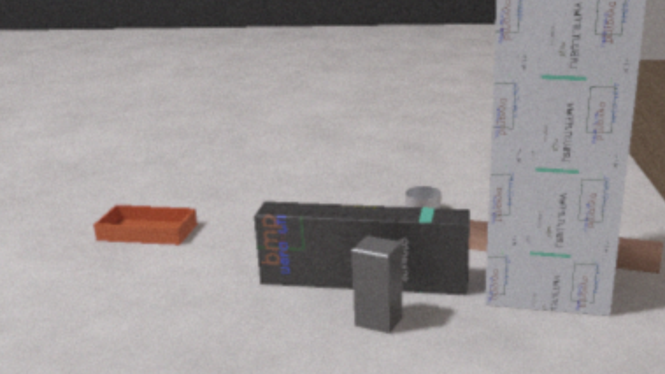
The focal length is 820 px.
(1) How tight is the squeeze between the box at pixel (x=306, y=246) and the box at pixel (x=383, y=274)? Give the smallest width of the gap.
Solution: 28 millimeters
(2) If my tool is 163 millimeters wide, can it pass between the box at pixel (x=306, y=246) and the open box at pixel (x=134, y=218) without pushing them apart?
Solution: Nope
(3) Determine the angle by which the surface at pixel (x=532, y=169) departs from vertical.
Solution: 0°
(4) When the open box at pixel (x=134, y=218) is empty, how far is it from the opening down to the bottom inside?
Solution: 13 millimeters
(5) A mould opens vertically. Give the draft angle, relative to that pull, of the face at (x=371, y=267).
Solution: 0°
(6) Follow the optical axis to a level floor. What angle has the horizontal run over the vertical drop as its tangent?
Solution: 68°
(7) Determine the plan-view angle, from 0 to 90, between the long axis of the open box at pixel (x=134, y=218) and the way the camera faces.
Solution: 77°
